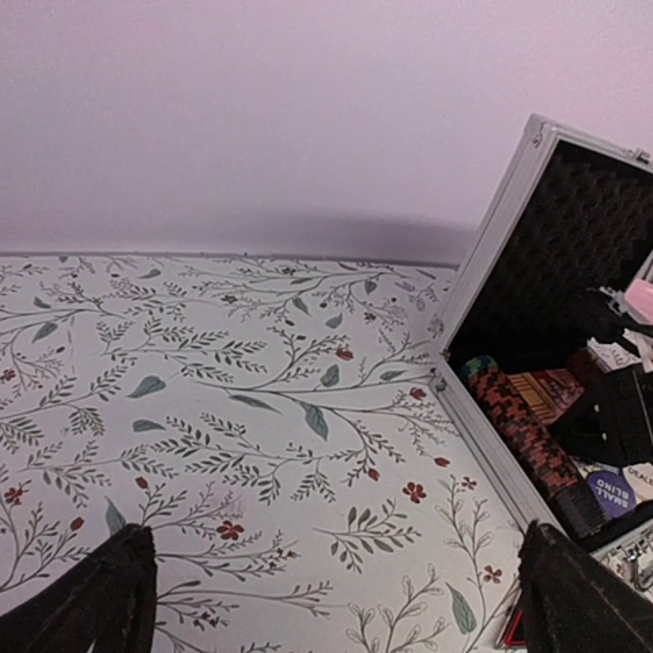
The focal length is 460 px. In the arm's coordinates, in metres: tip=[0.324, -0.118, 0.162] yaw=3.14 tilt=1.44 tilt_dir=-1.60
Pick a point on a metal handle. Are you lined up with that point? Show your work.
Metal handle: pixel (648, 577)
Spot straight below the gripper: below the picture
Offset right in the picture ≈ 0.264 m
Offset up in the picture ≈ 0.057 m
Picture right, in the arm's axes = (cos(yaw), sin(yaw)) = (cos(3.14), sin(3.14)) = (-1.000, 0.002)
Picture up, in the arm's axes = (-sin(yaw), cos(yaw)) = (-0.002, -1.000)
Move = offset right × picture right + offset up × picture up = 0.264 × (-1.000, 0.002) + 0.057 × (-0.002, -1.000) = (-0.264, -0.056) m
Target = tip + move = (0.324, -0.118) + (-0.264, -0.056) = (0.060, -0.174) m
Length of the move = √((-0.264)² + (-0.056)²) = 0.270 m
Lined up (within 0.02 m)? 0.270 ≥ 0.02, so no
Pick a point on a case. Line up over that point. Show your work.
Case: pixel (581, 210)
Spot straight below the gripper: below the picture
Offset right in the picture ≈ 0.188 m
Offset up in the picture ≈ 0.267 m
Picture right, in the arm's axes = (cos(yaw), sin(yaw)) = (cos(3.14), sin(3.14)) = (-1.000, 0.002)
Picture up, in the arm's axes = (-sin(yaw), cos(yaw)) = (-0.002, -1.000)
Move = offset right × picture right + offset up × picture up = 0.188 × (-1.000, 0.002) + 0.267 × (-0.002, -1.000) = (-0.189, -0.267) m
Target = tip + move = (0.324, -0.118) + (-0.189, -0.267) = (0.135, -0.385) m
Length of the move = √((-0.189)² + (-0.267)²) = 0.327 m
Lined up before the move (within 0.02 m)? 0.327 ≥ 0.02, so no
